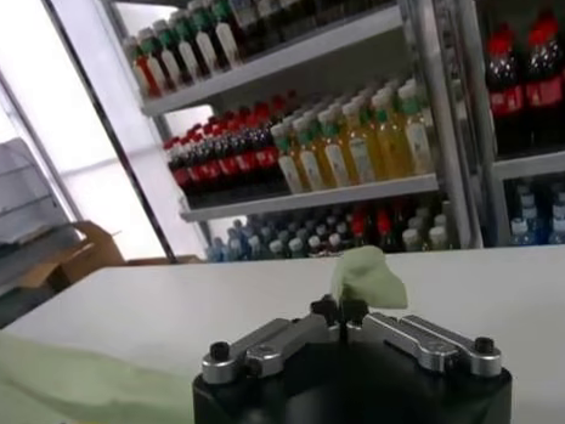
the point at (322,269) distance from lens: 0.52m.
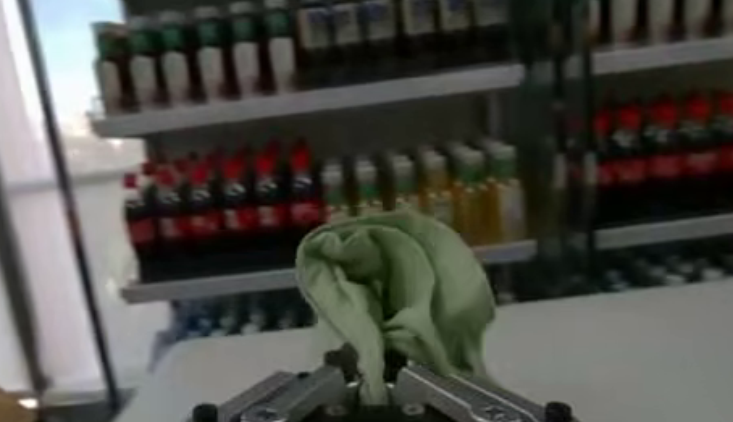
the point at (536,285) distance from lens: 1.17m.
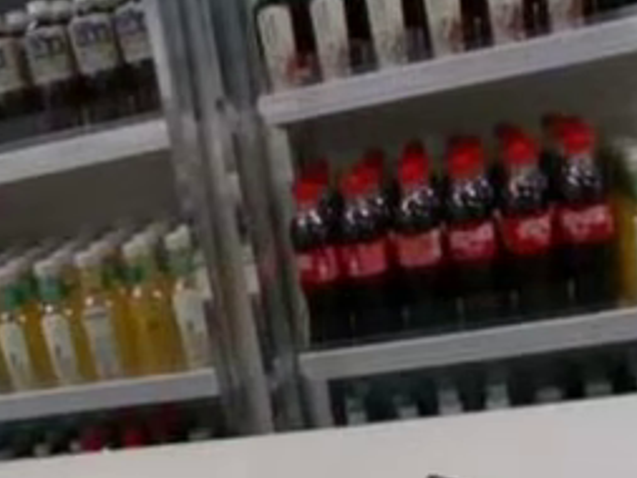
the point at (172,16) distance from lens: 1.05m.
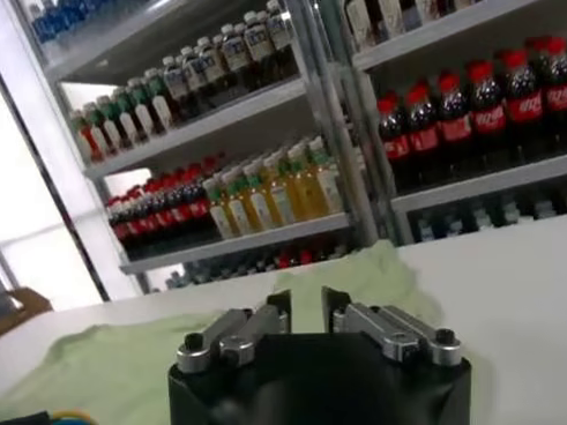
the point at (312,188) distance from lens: 1.04m.
